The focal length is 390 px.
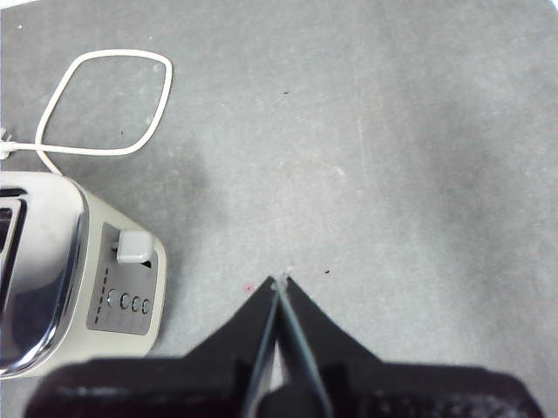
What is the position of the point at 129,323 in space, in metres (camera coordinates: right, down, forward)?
(-0.139, 0.103, 0.350)

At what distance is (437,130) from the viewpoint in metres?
0.484

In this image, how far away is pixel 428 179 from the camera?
463 mm

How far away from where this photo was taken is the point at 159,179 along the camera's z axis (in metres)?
0.500

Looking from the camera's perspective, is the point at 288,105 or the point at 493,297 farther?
the point at 288,105

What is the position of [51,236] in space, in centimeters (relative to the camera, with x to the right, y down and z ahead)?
(-17.1, 2.1, 28.9)

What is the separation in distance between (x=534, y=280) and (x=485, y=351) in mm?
92

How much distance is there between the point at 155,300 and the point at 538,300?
394 millimetres

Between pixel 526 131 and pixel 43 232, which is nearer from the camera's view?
pixel 43 232

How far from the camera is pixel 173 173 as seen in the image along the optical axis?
1.642 feet

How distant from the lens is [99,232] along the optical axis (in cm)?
30.9

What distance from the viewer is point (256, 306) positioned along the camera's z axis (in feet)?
0.342

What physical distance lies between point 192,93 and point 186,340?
322 millimetres

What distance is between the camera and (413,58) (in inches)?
20.61

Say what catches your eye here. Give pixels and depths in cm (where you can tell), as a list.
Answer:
- white power cord (96, 151)
- button (125, 300): 34.2 cm
- toaster (61, 279): 27.7 cm

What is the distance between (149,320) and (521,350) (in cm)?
37.1

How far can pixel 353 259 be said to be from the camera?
44.1 centimetres

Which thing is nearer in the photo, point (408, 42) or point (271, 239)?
point (271, 239)
